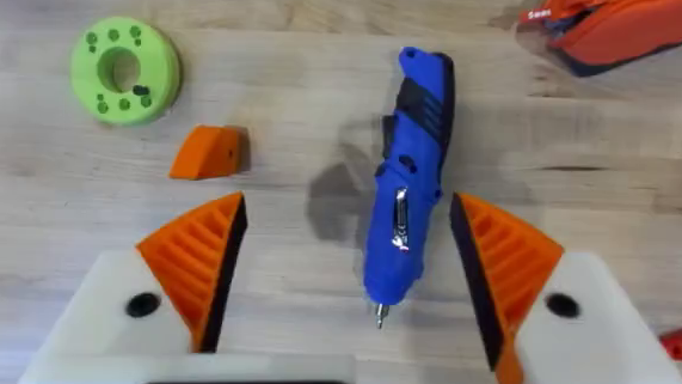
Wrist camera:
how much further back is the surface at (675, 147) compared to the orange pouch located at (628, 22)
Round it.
8 centimetres.

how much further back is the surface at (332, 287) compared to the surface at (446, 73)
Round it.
6 centimetres.

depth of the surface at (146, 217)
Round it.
40 centimetres.

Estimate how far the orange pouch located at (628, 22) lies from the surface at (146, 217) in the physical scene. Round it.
40 centimetres.

